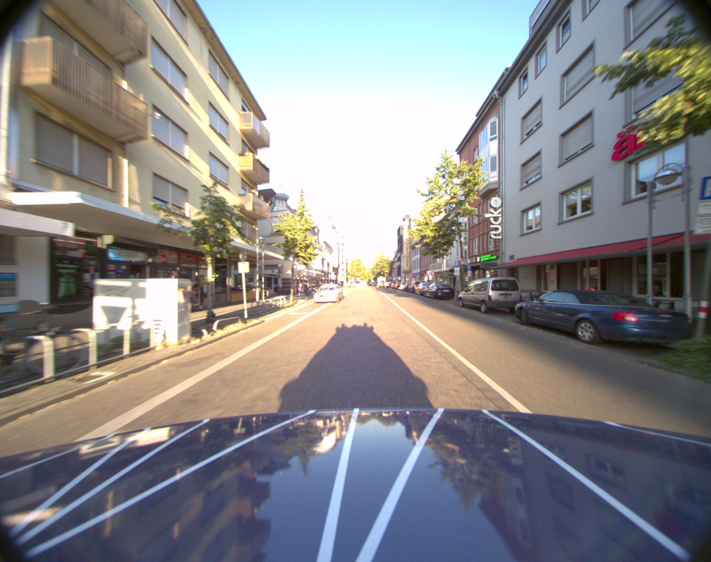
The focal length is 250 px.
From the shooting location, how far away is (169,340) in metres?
5.98

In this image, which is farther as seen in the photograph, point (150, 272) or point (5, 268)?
point (150, 272)

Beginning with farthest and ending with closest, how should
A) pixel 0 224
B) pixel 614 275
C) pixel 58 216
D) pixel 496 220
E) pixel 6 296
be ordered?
pixel 496 220 → pixel 614 275 → pixel 58 216 → pixel 6 296 → pixel 0 224

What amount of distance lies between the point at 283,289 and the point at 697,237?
2784 centimetres

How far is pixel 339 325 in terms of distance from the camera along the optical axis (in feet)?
31.1

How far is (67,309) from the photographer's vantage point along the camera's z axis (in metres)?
8.01

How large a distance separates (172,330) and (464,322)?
9.70 m

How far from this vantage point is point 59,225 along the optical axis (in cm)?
783

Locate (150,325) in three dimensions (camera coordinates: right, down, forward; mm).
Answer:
(-4936, 996, 5961)

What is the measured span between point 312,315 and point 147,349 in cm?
749

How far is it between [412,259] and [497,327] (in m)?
50.3

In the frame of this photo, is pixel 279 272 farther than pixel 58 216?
Yes

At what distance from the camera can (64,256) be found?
7929 millimetres

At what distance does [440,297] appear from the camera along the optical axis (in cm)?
2131

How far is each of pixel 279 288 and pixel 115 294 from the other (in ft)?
85.1

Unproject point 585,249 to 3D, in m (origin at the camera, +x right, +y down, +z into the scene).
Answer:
(10.75, -1.59, 11.73)

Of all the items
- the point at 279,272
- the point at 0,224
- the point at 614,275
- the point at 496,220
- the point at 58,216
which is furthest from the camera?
the point at 279,272

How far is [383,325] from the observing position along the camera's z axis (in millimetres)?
9404

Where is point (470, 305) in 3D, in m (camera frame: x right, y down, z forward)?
(6.24, 1.18, 13.72)

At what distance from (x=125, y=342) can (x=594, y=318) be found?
1143 centimetres

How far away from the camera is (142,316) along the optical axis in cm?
600

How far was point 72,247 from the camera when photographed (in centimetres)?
816
